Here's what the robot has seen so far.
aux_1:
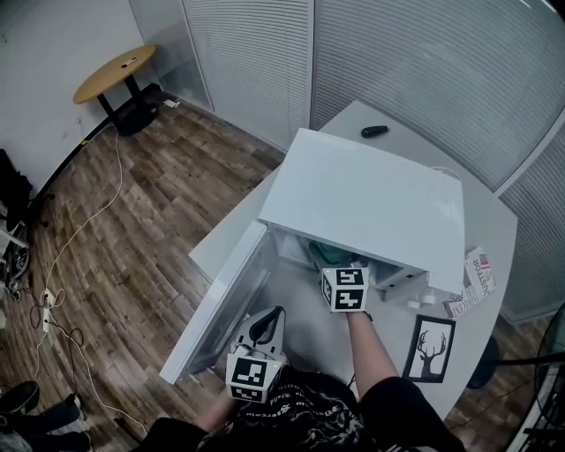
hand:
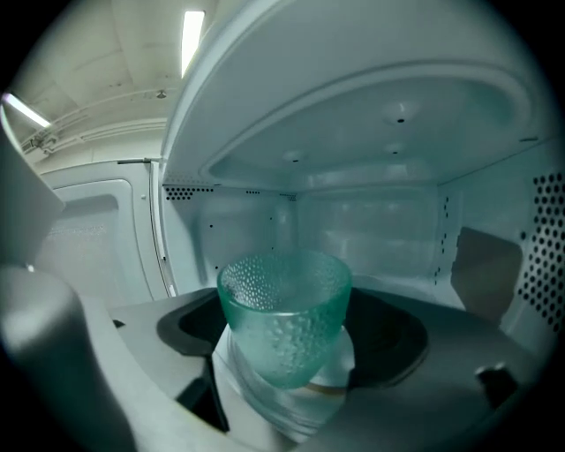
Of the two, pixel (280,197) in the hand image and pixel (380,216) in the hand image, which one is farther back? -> pixel (280,197) in the hand image
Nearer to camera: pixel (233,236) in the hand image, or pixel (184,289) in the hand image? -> pixel (184,289) in the hand image
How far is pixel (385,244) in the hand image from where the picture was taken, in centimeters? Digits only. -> 20.1
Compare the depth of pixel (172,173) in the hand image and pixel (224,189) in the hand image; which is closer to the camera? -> pixel (172,173) in the hand image
